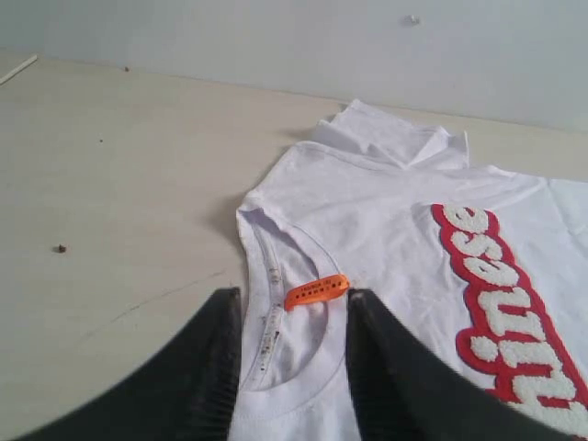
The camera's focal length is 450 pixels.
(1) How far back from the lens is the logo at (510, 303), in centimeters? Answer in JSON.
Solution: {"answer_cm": 37.0}
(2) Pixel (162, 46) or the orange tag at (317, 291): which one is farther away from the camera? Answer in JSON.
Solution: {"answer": "pixel (162, 46)"}
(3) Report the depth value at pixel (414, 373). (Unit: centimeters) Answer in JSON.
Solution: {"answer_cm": 7.7}
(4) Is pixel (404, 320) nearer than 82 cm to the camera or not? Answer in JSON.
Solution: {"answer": true}
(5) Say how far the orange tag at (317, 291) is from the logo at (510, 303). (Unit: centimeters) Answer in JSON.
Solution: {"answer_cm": 16.2}
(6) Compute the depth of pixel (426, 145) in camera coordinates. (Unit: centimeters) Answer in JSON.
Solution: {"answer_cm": 58.4}
